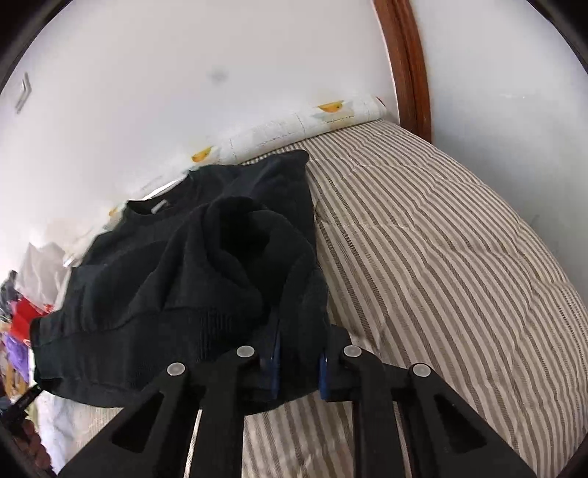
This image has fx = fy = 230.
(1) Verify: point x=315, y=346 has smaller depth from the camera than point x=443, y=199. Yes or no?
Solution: Yes.
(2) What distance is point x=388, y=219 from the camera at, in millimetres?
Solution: ~200 mm.
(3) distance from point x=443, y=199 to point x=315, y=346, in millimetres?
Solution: ~201 mm.
